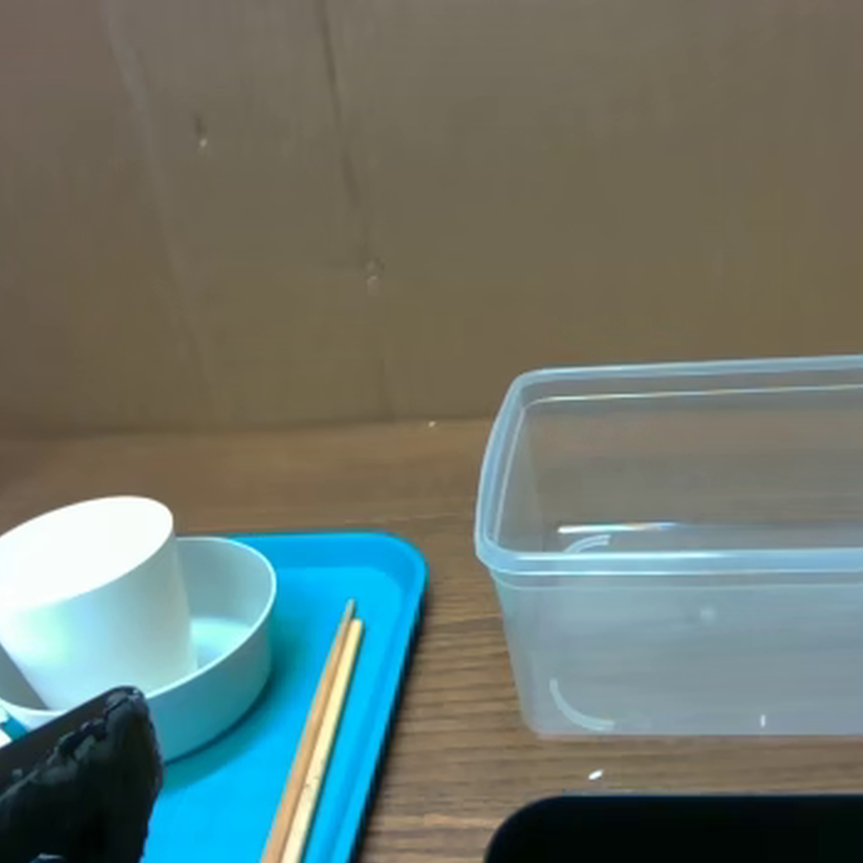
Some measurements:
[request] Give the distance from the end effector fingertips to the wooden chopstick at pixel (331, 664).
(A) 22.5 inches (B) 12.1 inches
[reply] B
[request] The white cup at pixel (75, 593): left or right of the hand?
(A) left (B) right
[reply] A
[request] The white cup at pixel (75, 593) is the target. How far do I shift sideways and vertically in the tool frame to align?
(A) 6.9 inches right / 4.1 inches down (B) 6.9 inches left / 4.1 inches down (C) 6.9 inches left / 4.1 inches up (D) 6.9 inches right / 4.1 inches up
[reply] B
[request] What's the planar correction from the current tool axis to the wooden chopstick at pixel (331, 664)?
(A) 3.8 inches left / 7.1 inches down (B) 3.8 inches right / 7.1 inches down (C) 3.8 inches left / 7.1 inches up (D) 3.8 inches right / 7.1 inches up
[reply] A
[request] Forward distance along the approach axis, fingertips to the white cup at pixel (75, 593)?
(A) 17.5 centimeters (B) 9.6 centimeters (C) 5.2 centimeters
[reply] A
